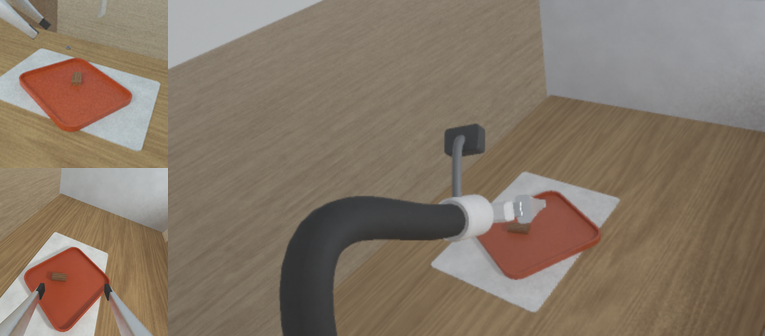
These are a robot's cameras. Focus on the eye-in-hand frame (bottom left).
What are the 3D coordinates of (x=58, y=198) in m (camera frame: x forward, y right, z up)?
(0.632, -0.158, 0.325)

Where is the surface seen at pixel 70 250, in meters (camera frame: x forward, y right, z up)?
(0.392, -0.052, 0.005)

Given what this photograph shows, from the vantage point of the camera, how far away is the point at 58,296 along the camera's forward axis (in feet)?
0.920

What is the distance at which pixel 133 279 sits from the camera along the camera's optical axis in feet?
1.299

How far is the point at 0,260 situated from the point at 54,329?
9.73 inches

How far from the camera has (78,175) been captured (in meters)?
0.595

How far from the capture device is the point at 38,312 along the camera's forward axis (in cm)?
24.7

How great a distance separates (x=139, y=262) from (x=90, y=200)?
469 mm

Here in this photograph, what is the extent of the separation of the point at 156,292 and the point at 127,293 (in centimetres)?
12.0

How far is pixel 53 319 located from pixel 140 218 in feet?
2.303

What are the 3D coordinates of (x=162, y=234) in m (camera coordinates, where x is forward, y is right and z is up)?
(2.393, 1.683, 0.381)

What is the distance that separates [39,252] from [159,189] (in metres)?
0.649

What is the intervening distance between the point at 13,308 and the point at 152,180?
0.755 meters

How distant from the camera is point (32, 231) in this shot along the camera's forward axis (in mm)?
407

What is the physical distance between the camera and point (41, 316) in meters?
0.245

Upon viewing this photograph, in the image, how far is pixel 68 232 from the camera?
46.2 centimetres

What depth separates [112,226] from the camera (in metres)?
0.596

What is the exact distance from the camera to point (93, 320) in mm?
273
